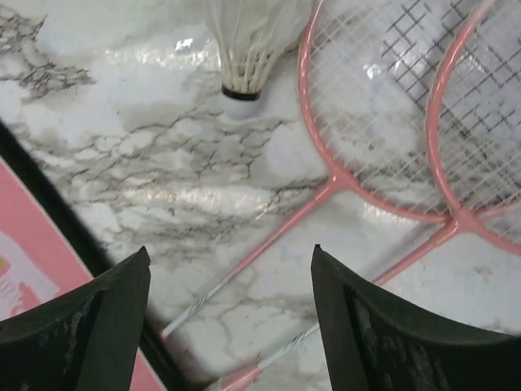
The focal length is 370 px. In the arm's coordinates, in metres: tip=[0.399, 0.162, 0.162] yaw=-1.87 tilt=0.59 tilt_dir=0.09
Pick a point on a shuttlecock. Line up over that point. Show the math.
Shuttlecock: at (255, 19)
Where the gripper would land: (282, 177)
Error right in the image: about -0.009 m
Error up in the image: about 0.100 m
Image right, in the arm's axes = (cos(yaw), sin(yaw)) = (cos(-1.87), sin(-1.87)) = (-0.295, -0.956)
Image up, in the arm's axes = (-sin(yaw), cos(yaw)) = (0.956, -0.295)
Move = error right * image right + error up * image up = -0.009 * (-0.295, -0.956) + 0.100 * (0.956, -0.295) = (0.098, -0.021) m
New position = tip + move = (0.399, 0.162) + (0.098, -0.021) = (0.497, 0.141) m
Distance to move = sqrt(0.098^2 + (-0.021)^2) = 0.100 m
Lined up already (within 0.02 m)? 0.100 >= 0.02, so no
